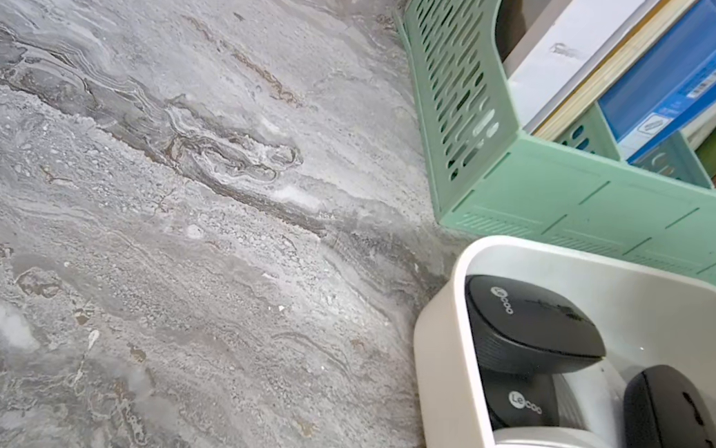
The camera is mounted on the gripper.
Please report the distance between the lens and point column 540, row 101. Answer in cm.
Answer: 36.2 cm
Point column 277, row 16: more than 60 cm from the lens or not? Return a boolean.
Answer: false
Pick the nearer of point column 255, row 151 and point column 641, row 218.
Answer: point column 255, row 151
Work out how far point column 277, row 16 is from point column 244, row 7. Answer in cm.
Answer: 3.1 cm
How far off is point column 415, row 194 from whoever took this picture, in cm?
Answer: 37.8 cm
